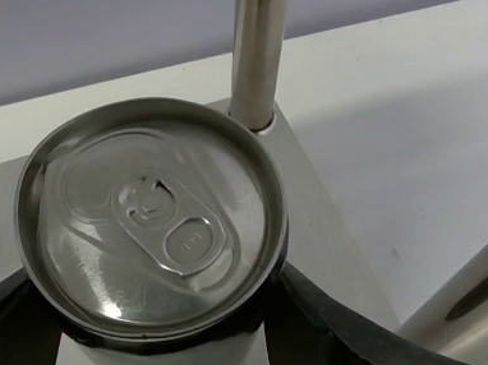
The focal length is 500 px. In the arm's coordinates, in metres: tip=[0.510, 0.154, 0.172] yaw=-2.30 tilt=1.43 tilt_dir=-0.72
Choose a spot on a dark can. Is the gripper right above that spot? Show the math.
Dark can: pixel (152, 216)
Spot straight below the gripper: (163, 263)
Gap right in the picture ≈ 0.003 m
Gap up in the picture ≈ -0.011 m (measured parallel to the ground, though from here the point appears above the landing spot)
Picture right, in the arm's axes = (cos(yaw), sin(yaw)) = (cos(-2.30), sin(-2.30)) = (-0.666, -0.746)
Picture up, in the arm's axes = (-sin(yaw), cos(yaw)) = (0.746, -0.666)
Move = gap right · picture right + gap up · picture up = 0.003 · (-0.666, -0.746) + (-0.011) · (0.746, -0.666) = (-0.010, 0.005) m
Target = tip + move = (0.510, 0.154) + (-0.010, 0.005) = (0.500, 0.159) m
Length of the move = √((-0.010)² + 0.005²) = 0.011 m
Lined up (within 0.02 m)? 0.011 < 0.02, so yes
